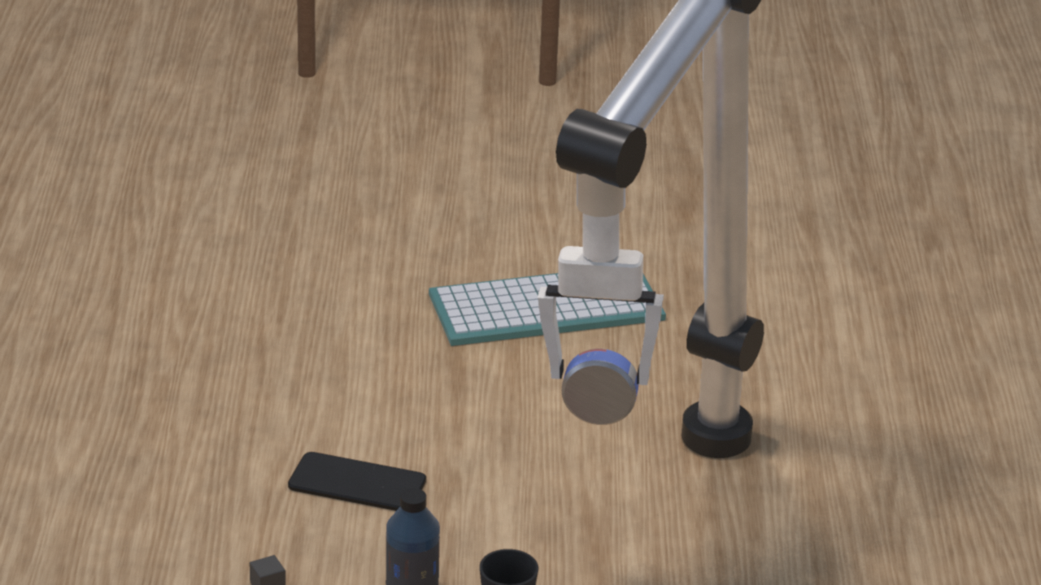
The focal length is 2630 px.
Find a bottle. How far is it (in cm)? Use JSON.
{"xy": [412, 543], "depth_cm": 300.1}
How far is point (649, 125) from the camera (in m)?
4.05
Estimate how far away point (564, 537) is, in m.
3.18
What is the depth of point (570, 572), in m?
3.12
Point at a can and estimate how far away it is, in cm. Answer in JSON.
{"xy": [599, 387], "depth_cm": 295.4}
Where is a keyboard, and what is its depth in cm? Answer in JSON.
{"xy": [520, 309], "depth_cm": 356.9}
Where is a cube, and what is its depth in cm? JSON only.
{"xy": [267, 572], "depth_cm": 305.5}
